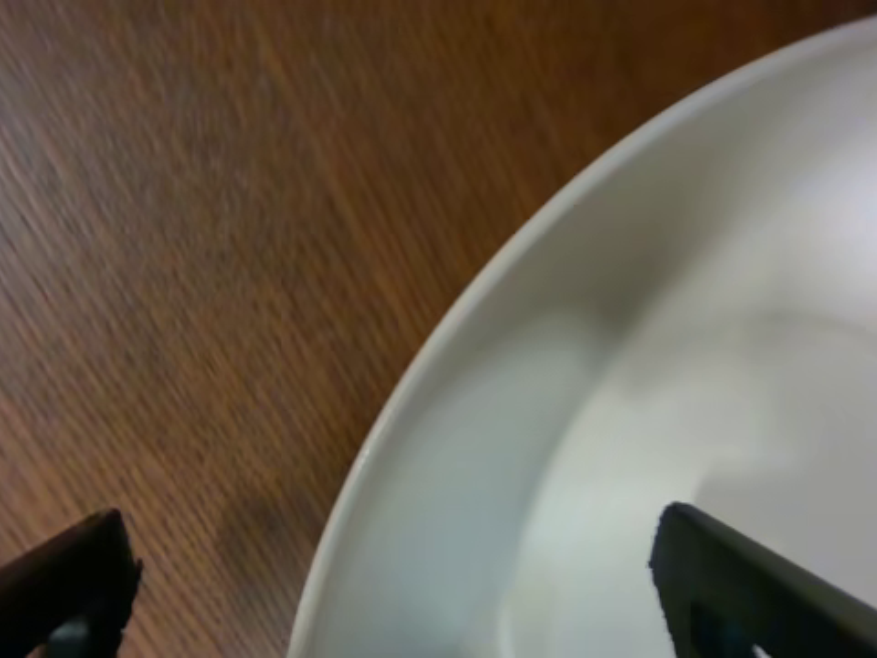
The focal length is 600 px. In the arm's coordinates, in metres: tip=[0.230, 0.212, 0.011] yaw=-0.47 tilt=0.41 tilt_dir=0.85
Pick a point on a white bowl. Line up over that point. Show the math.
White bowl: at (704, 348)
Where the gripper would land: (384, 499)
Error right in the image ≈ 0.068 m
Error up in the image ≈ 0.028 m
Image right, in the arm's axes = (cos(yaw), sin(yaw)) = (cos(-0.47), sin(-0.47)) = (0.892, -0.453)
Image up, in the arm's axes = (-sin(yaw), cos(yaw)) = (0.453, 0.892)
Move = error right × image right + error up × image up = 0.068 × (0.892, -0.453) + 0.028 × (0.453, 0.892) = (0.073, -0.006) m
Goal = tip + move = (0.230, 0.212) + (0.073, -0.006) = (0.303, 0.206) m
Length of the move = √(0.073² + (-0.006)²) = 0.073 m
Lined up before the move (within 0.02 m)? 0.073 ≥ 0.02, so no
